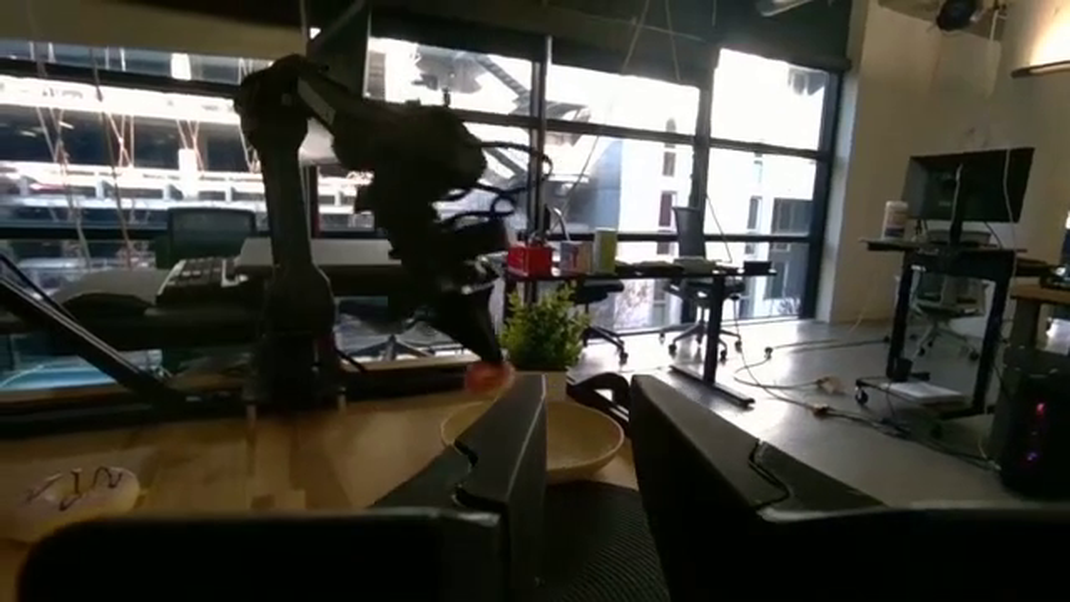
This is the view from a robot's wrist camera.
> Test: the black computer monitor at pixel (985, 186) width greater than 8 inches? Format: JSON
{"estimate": true}
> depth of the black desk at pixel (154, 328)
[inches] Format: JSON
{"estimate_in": 35.4}
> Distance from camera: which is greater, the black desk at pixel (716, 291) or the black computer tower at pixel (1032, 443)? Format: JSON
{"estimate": "black desk"}
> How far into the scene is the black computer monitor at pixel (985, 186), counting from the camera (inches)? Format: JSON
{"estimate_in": 105.3}
